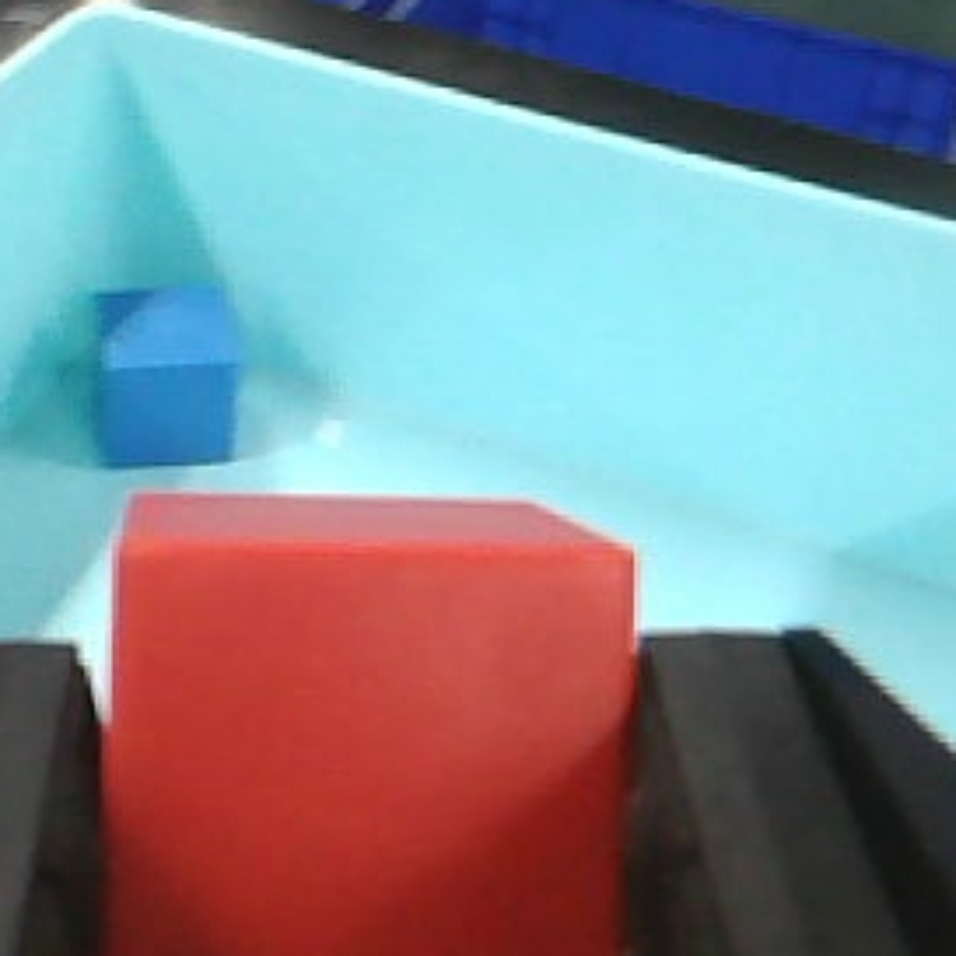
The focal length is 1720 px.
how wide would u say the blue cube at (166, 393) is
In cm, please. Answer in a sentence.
The true width of the blue cube at (166, 393) is 3.5 cm.
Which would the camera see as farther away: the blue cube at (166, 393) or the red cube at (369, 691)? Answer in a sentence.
Between the blue cube at (166, 393) and the red cube at (369, 691), the greater distance from the camera belongs to the blue cube.
